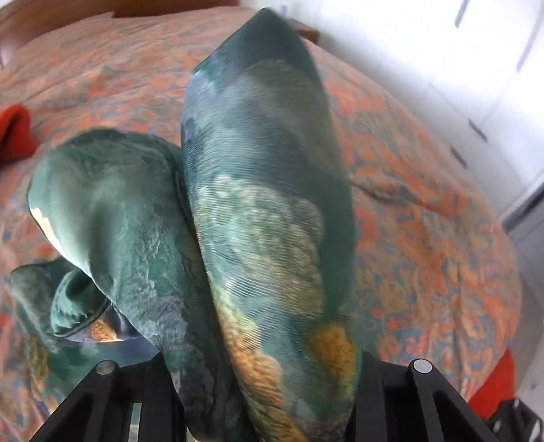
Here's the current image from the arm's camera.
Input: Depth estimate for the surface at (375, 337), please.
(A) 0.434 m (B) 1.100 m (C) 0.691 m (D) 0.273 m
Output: (D) 0.273 m
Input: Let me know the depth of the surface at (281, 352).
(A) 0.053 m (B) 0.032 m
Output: (A) 0.053 m
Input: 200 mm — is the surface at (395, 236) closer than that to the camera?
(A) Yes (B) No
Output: (B) No
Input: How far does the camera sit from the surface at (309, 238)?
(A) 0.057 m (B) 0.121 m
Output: (A) 0.057 m
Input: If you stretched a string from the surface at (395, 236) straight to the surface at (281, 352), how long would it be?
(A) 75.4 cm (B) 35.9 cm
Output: (B) 35.9 cm
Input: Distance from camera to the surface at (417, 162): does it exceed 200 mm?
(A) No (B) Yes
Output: (B) Yes
